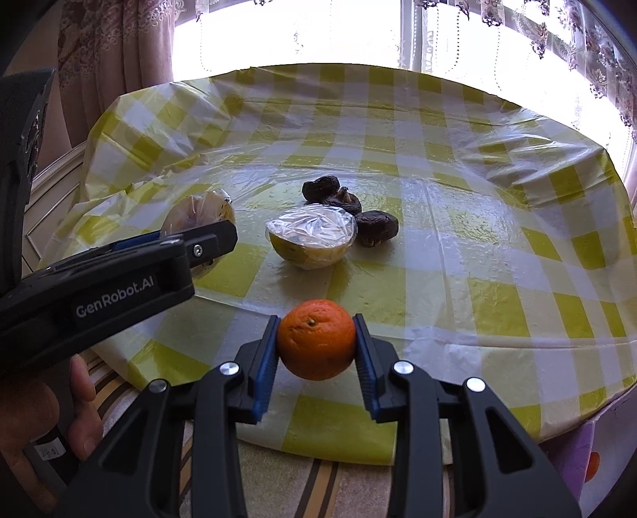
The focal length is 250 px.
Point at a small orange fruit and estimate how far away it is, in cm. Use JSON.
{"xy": [317, 333], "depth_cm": 9.7}
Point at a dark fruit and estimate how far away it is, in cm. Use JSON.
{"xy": [315, 191], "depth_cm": 24.1}
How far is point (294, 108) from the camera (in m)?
0.46
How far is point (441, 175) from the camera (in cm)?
32.6
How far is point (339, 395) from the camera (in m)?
0.12
